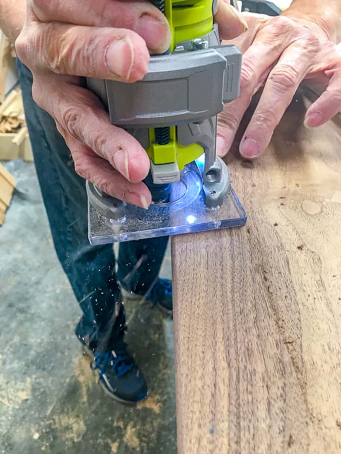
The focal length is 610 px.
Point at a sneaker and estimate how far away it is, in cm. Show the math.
Location: (119, 375)
Edge pixels: (84, 345), (140, 400)
Span in the image = √((140 − 84)² + (400 − 345)²) = 78 px
Actual span ≈ 22.0 cm
Distance = focal length × actual span / span in the image = 610 × 22.0 / 78 = 172.1 cm
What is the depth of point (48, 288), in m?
2.020
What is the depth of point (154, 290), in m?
1.937
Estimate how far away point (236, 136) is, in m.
1.237
